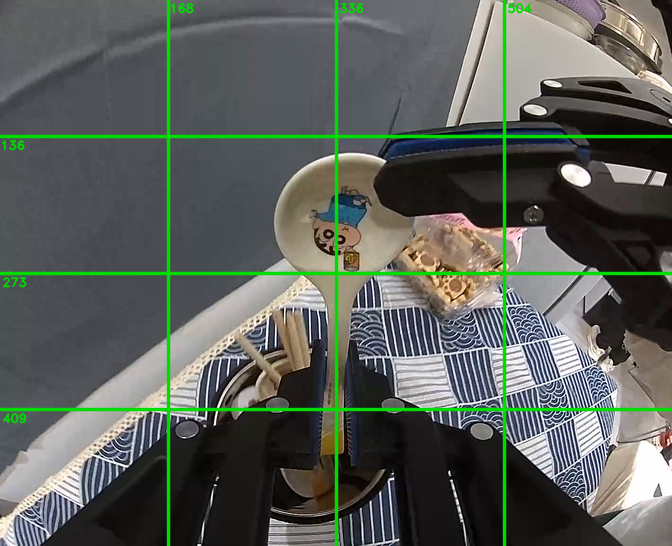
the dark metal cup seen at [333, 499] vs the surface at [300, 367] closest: The dark metal cup seen at [333, 499].
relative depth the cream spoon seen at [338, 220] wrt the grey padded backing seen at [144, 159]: -75 mm.
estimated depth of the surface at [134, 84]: 122 mm.
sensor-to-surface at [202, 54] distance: 143 mm.
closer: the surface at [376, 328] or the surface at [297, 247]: The surface at [297, 247].
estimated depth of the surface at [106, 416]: 229 mm.
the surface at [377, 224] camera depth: 89 mm.
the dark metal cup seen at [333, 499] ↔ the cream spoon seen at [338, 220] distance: 136 mm.
